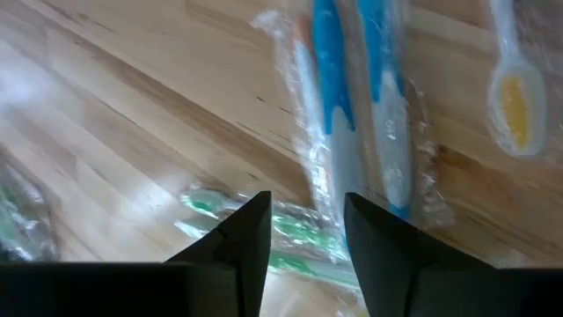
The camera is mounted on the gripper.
**Gripper's leading side when heading for the handle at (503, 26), camera view: left or right?**
right

**Is the pixel column number of the handle higher than that of the image's centre column?**
yes

